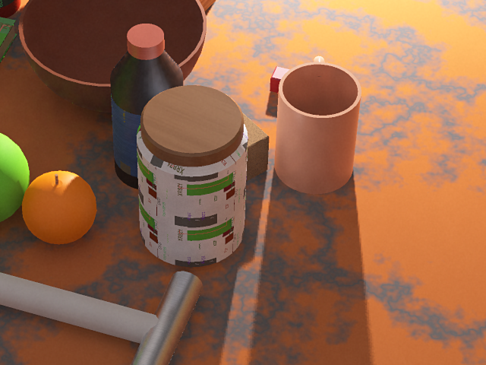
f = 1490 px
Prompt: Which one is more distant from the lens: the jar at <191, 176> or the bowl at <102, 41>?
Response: Given the jar at <191, 176> and the bowl at <102, 41>, the farther one from the lens is the bowl.

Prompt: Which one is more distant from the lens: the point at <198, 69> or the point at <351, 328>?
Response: Given the point at <198, 69> and the point at <351, 328>, the farther one from the lens is the point at <198, 69>.

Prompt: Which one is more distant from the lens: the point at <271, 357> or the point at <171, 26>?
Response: Given the point at <271, 357> and the point at <171, 26>, the farther one from the lens is the point at <171, 26>.

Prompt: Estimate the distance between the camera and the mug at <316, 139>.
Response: The z-distance from the camera to the mug at <316, 139> is 1.24 m.

